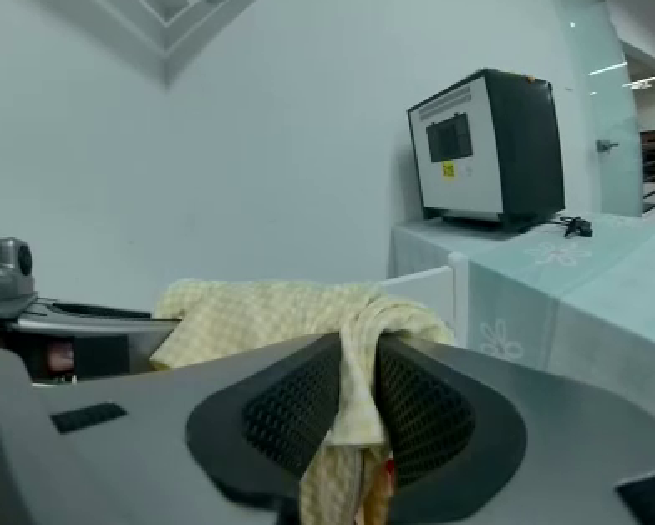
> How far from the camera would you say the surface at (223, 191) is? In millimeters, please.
~1049 mm.
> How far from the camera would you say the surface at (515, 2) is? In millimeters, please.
~746 mm.
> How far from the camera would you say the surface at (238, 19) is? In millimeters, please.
~812 mm.
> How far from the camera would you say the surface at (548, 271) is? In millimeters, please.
~405 mm.
